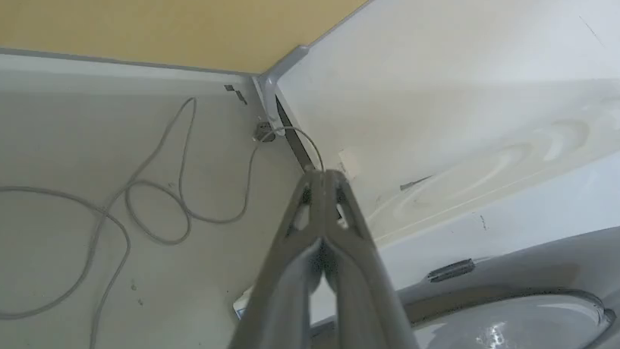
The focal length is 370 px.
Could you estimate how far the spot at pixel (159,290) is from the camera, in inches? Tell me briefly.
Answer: Along the camera's viewing axis, the spot at pixel (159,290) is 27.7 inches out.
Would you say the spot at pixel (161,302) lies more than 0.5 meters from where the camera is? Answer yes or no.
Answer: Yes
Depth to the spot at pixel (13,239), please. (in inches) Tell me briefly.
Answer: The distance between the lens and the spot at pixel (13,239) is 22.4 inches.
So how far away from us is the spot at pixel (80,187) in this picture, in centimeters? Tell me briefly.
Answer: The range from the camera to the spot at pixel (80,187) is 67.7 centimeters.
